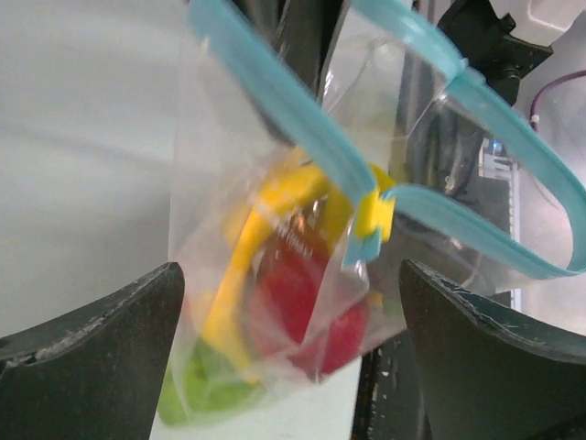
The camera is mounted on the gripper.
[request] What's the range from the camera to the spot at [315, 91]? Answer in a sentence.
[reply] The distance between the lens and the spot at [315, 91] is 13.7 cm.
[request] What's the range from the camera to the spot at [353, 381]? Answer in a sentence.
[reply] The distance between the lens and the spot at [353, 381] is 33.6 cm.
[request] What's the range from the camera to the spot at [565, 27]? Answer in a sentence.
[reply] The distance between the lens and the spot at [565, 27] is 29.1 cm.
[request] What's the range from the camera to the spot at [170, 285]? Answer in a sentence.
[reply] The distance between the lens and the spot at [170, 285] is 13.3 cm.
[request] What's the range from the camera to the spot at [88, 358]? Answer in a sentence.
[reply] The distance between the lens and the spot at [88, 358] is 8.0 cm.
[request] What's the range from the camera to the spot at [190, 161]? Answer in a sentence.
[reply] The distance between the lens and the spot at [190, 161] is 39.9 cm.
